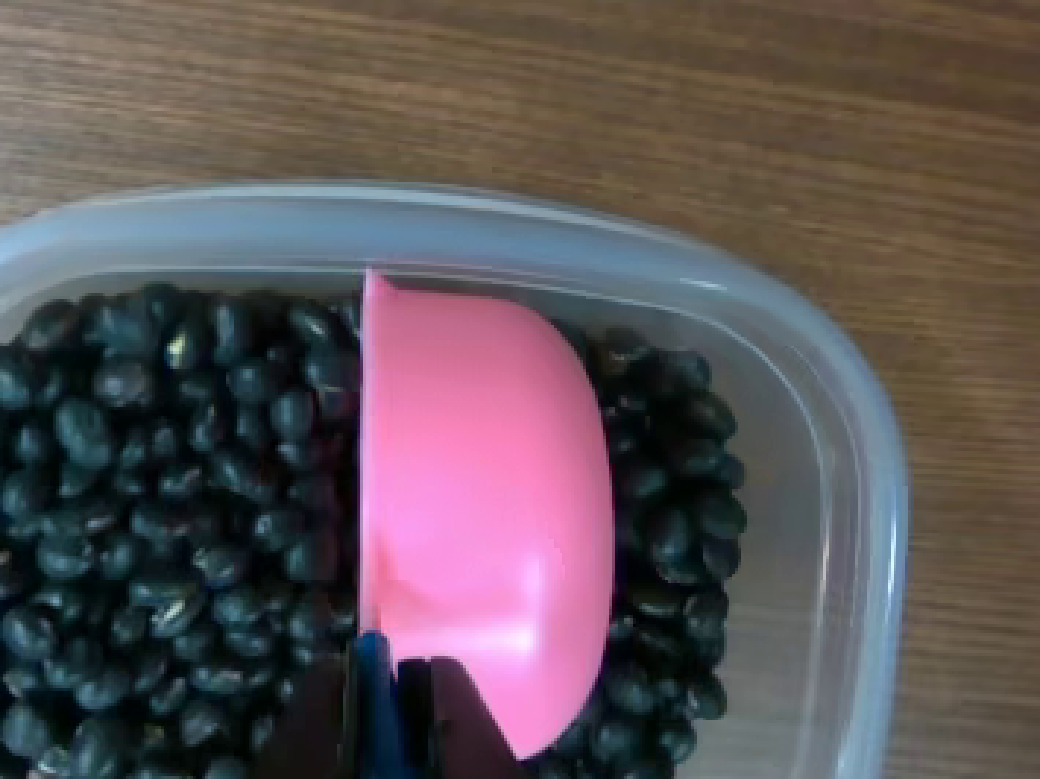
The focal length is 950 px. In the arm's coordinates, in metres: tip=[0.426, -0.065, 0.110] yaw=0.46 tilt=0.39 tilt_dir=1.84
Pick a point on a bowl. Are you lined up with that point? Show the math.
Bowl: pixel (511, 238)
Going straight down, the gripper lands at: (387, 703)
Error right in the image ≈ 0.021 m
Error up in the image ≈ 0.050 m
Image right, in the arm's axes = (cos(yaw), sin(yaw)) = (cos(0.46), sin(0.46)) = (0.896, 0.444)
Image up, in the arm's axes = (-sin(yaw), cos(yaw)) = (-0.444, 0.896)
Move = error right × image right + error up × image up = 0.021 × (0.896, 0.444) + 0.050 × (-0.444, 0.896) = (-0.003, 0.054) m
Target = tip + move = (0.426, -0.065) + (-0.003, 0.054) = (0.423, -0.011) m
Length of the move = √((-0.003)² + 0.054²) = 0.054 m
Lined up (within 0.02 m)? 0.054 ≥ 0.02, so no
